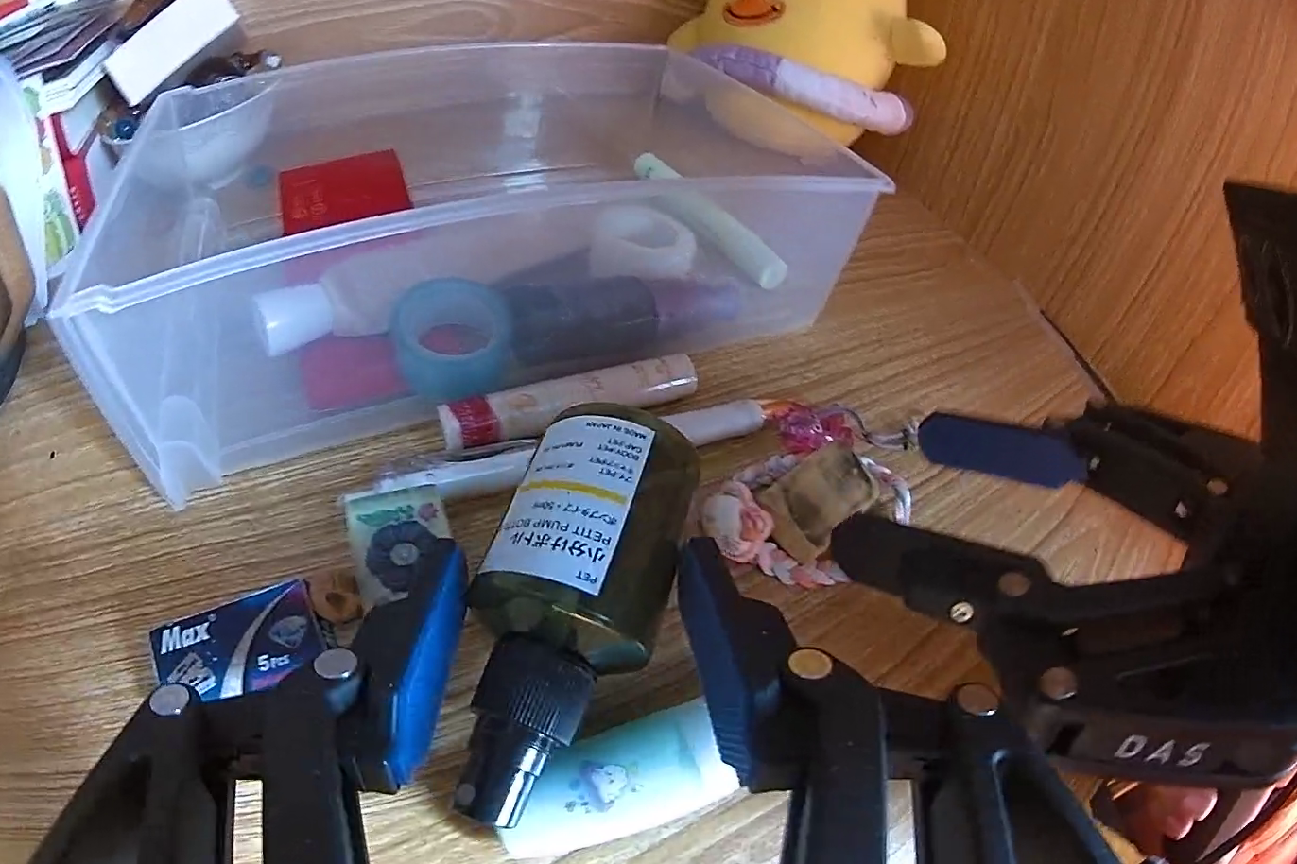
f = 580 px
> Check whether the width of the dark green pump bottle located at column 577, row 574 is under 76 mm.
yep
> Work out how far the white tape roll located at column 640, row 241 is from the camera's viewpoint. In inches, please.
6.1 in
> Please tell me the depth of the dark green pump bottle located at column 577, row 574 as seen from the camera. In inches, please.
4.2 in
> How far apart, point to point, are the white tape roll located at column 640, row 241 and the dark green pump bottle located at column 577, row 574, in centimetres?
9.2 cm
